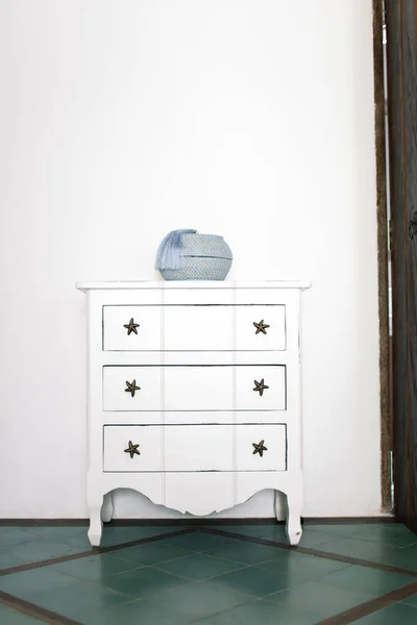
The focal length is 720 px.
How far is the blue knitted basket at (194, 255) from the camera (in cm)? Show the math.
Edge pixels: (156, 255), (232, 256)
Real size ≈ 28.9 cm
Apparent size = √((232 - 156)² + (256 - 255)²) = 76 px
Depth = focal length × real size / apparent size = 720 × 28.9 / 76 = 273.8 cm
